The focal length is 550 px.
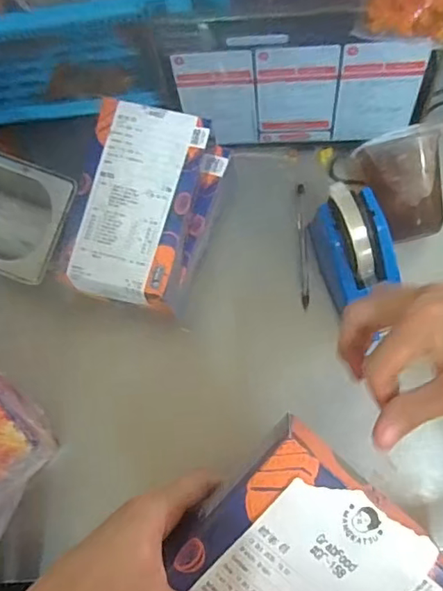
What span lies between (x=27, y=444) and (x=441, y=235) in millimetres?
497

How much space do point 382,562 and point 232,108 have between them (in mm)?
466

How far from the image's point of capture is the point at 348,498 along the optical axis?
264 mm

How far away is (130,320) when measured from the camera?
64.3cm

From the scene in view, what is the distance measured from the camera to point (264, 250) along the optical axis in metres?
0.626

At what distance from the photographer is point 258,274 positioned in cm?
62.3

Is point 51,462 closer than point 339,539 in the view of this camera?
No

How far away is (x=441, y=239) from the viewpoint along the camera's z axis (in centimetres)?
63.2

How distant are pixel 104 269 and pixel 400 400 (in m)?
0.309

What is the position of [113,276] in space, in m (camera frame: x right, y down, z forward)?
(-0.102, -0.014, 0.520)

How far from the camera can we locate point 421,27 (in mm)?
471

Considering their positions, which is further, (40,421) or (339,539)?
(40,421)

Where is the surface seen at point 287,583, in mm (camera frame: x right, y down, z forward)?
(34, 150, 265)

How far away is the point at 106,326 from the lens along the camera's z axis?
0.643 metres

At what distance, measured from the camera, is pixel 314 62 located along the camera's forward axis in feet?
1.753

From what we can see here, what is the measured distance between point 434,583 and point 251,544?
93 millimetres

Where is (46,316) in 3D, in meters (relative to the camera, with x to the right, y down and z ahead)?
(-0.206, 0.029, 0.641)

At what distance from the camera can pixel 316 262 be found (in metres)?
0.614

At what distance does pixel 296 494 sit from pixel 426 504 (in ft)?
1.141

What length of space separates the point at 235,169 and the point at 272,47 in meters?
0.149
